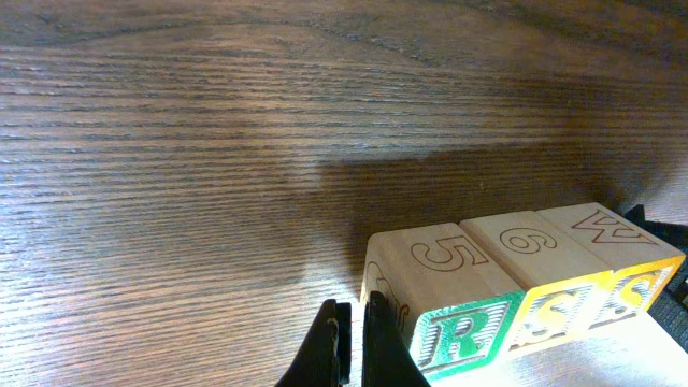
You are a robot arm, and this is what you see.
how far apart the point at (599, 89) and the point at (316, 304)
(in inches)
4.2 inches
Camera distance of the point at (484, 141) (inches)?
3.9 inches
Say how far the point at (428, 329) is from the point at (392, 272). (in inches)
0.6 inches
